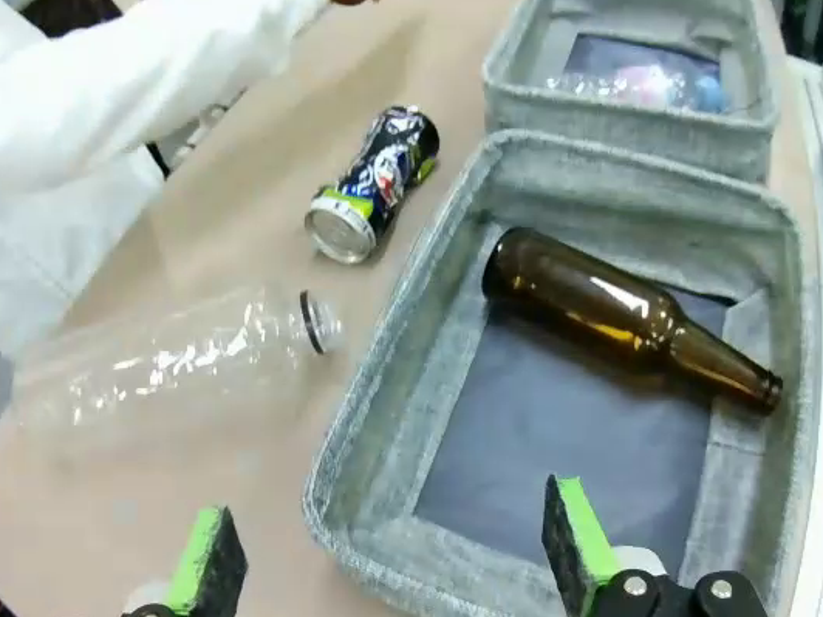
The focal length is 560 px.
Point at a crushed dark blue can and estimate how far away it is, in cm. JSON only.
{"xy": [375, 183], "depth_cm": 39.9}
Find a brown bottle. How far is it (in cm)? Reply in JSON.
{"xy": [624, 311], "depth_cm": 30.1}
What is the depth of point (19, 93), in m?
0.320
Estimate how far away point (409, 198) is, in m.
0.443
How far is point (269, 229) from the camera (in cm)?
46.3
